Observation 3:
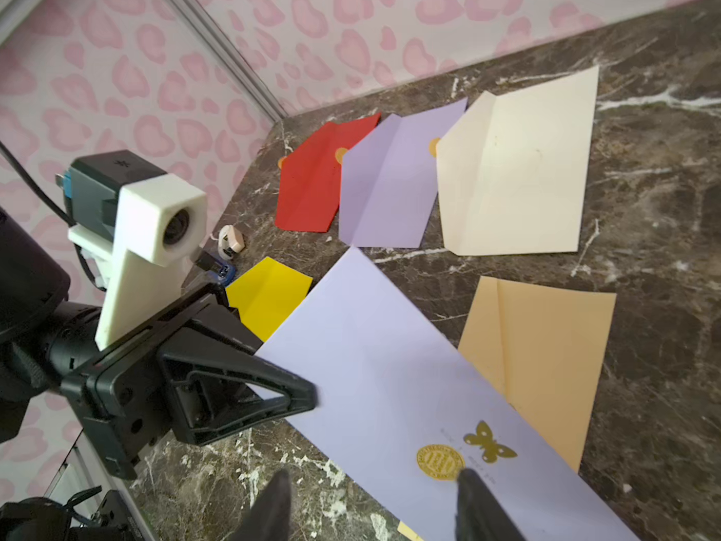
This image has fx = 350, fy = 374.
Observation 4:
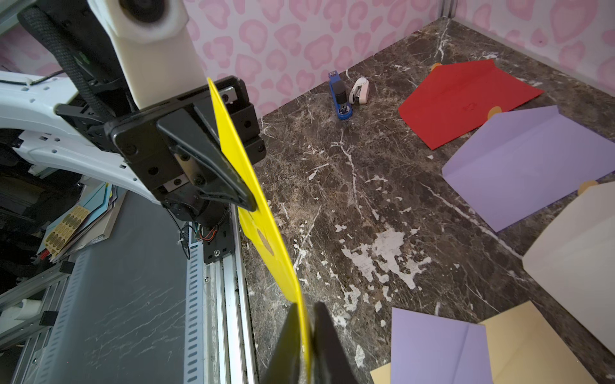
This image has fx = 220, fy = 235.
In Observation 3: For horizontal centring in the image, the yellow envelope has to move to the left.
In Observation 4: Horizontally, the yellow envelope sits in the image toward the right.
